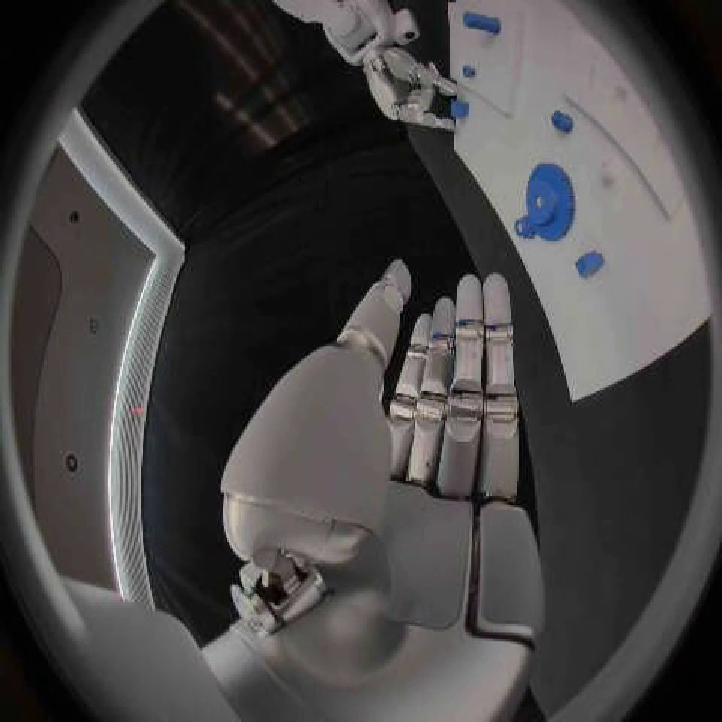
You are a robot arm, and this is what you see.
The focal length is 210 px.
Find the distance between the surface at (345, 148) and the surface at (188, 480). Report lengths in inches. 61.3 in.
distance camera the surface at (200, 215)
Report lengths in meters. 1.060 m.
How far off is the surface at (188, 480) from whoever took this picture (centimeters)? 59.7 cm.
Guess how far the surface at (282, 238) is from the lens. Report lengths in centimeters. 83.9 cm.
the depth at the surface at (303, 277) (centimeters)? 74.1 cm.
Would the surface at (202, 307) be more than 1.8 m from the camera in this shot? No.
